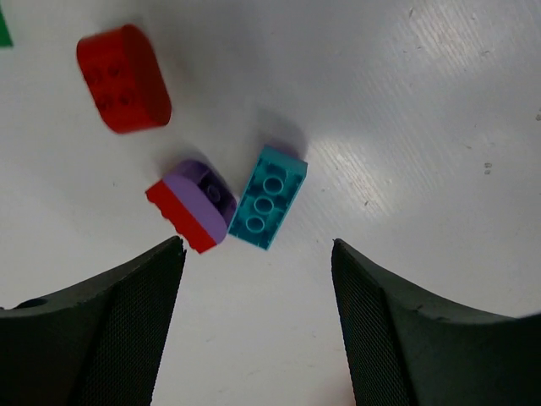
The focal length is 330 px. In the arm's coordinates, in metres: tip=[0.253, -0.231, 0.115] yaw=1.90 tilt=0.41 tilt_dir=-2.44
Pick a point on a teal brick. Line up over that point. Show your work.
Teal brick: at (269, 197)
Going straight down, the gripper lands at: (278, 182)
Gap right in the picture ≈ -0.005 m
Gap up in the picture ≈ -0.010 m
Picture right, in the arm's axes = (cos(yaw), sin(yaw)) = (cos(1.90), sin(1.90)) = (-0.323, 0.946)
Picture up, in the arm's axes = (-sin(yaw), cos(yaw)) = (-0.946, -0.323)
Move = gap right × picture right + gap up × picture up = -0.005 × (-0.323, 0.946) + (-0.010) × (-0.946, -0.323) = (0.011, -0.001) m
Target = tip + move = (0.253, -0.231) + (0.011, -0.001) = (0.264, -0.232) m
Distance to move = √(0.011² + (-0.001)²) = 0.011 m
Already lined up (within 0.02 m)? 0.011 < 0.02, so yes
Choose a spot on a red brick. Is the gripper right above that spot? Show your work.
Red brick: at (124, 78)
Going straight down, the gripper lands at: (278, 182)
Gap right in the picture ≈ -0.094 m
Gap up in the picture ≈ 0.060 m
Picture right, in the arm's axes = (cos(yaw), sin(yaw)) = (cos(1.90), sin(1.90)) = (-0.323, 0.946)
Picture up, in the arm's axes = (-sin(yaw), cos(yaw)) = (-0.946, -0.323)
Move = gap right × picture right + gap up × picture up = -0.094 × (-0.323, 0.946) + 0.060 × (-0.946, -0.323) = (-0.026, -0.108) m
Target = tip + move = (0.253, -0.231) + (-0.026, -0.108) = (0.227, -0.339) m
Distance to move = √((-0.026)² + (-0.108)²) = 0.111 m
Lined up (within 0.02 m)? 0.111 ≥ 0.02, so no
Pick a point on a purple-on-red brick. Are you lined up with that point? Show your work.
Purple-on-red brick: at (194, 205)
Going straight down, the gripper lands at: (278, 182)
Gap right in the picture ≈ -0.061 m
Gap up in the picture ≈ -0.027 m
Picture right, in the arm's axes = (cos(yaw), sin(yaw)) = (cos(1.90), sin(1.90)) = (-0.323, 0.946)
Picture up, in the arm's axes = (-sin(yaw), cos(yaw)) = (-0.946, -0.323)
Move = gap right × picture right + gap up × picture up = -0.061 × (-0.323, 0.946) + (-0.027) × (-0.946, -0.323) = (0.045, -0.049) m
Target = tip + move = (0.253, -0.231) + (0.045, -0.049) = (0.298, -0.280) m
Distance to move = √(0.045² + (-0.049)²) = 0.067 m
Lined up (within 0.02 m)? 0.067 ≥ 0.02, so no
